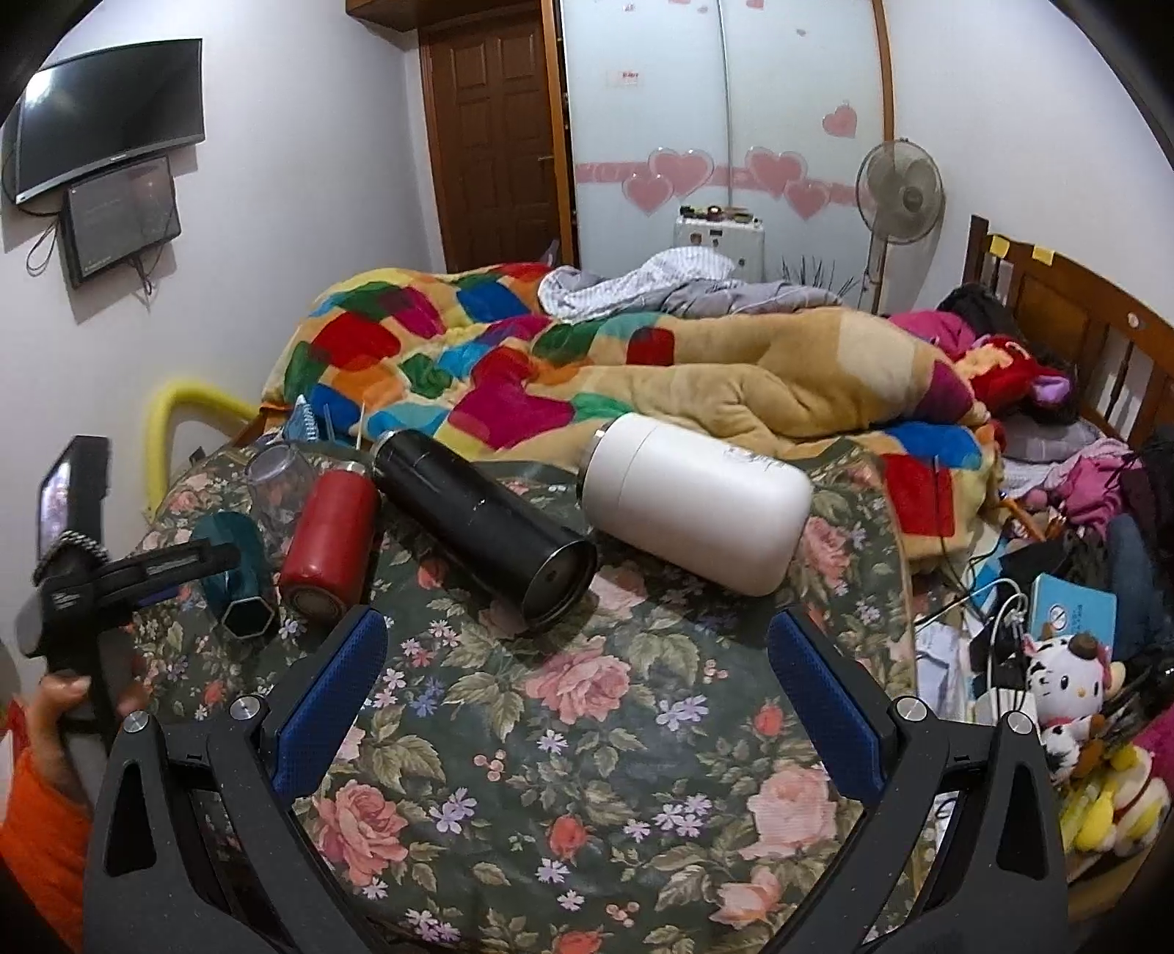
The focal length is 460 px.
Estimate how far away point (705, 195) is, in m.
1.657
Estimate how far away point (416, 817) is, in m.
0.186
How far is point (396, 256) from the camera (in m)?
2.201
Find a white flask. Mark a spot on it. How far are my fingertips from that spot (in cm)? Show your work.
Where the fingertips would meet: pixel (576, 611), depth ≈ 12.9 cm
White flask: pixel (698, 500), depth ≈ 24.9 cm
Ahead = object depth - fingertip depth = 24.9 - 12.9 = 12.0 cm
Right of the fingertips ≈ 6.9 cm
Down from the fingertips ≈ -2.9 cm
Straight-line distance = √(ahead² + right² + down²) = √(12.0² + 6.9² + (-2.9)²) = 14.1 cm
